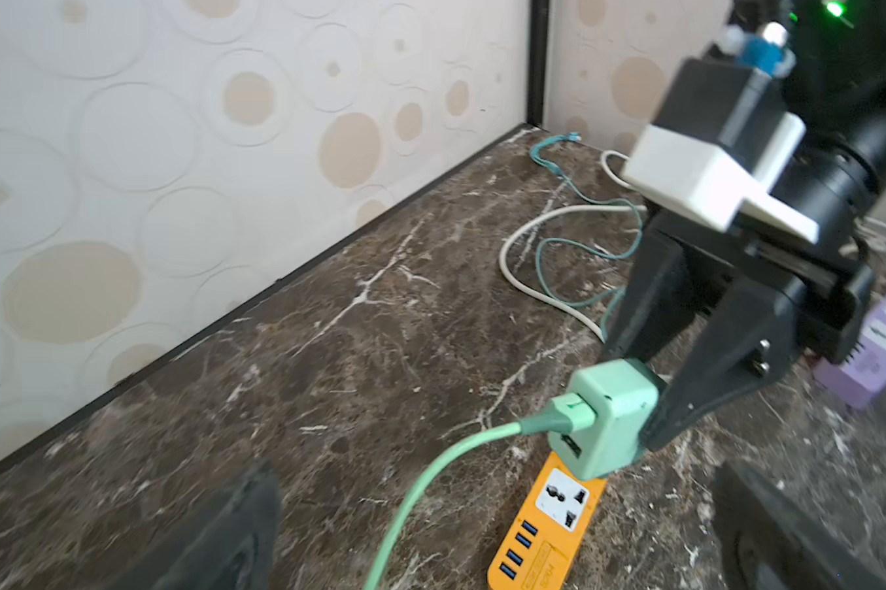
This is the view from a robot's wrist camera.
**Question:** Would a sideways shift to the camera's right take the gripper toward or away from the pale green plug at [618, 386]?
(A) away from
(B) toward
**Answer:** B

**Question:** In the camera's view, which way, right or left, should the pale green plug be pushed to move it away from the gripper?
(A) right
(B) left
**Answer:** A

